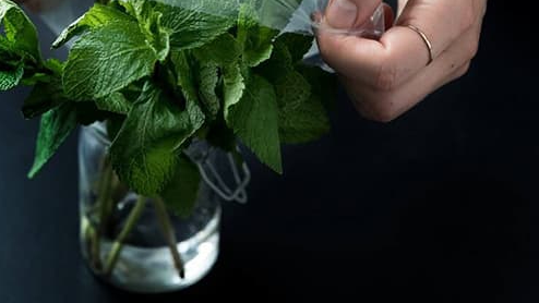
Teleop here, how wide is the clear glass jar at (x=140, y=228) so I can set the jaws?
8.1 centimeters

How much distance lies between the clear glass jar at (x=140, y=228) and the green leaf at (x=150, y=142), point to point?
15.0 centimeters

